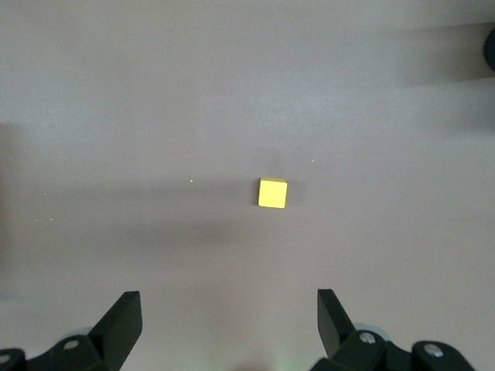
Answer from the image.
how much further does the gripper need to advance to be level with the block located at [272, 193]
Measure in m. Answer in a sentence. Projected onto the approach axis, the distance from the fingertips to the block located at [272, 193] comes to 0.403 m.
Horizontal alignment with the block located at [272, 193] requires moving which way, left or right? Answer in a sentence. To bring the tool in line with the block located at [272, 193], nudge it right.
